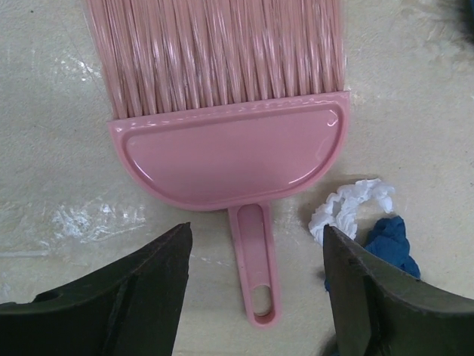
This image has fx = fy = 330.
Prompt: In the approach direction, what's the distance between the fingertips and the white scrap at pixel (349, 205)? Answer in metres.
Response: Around 0.028m forward.

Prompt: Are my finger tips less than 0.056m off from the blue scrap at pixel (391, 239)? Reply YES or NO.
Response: NO.

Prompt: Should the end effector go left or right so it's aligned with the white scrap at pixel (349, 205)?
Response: Pretty sure it's right.

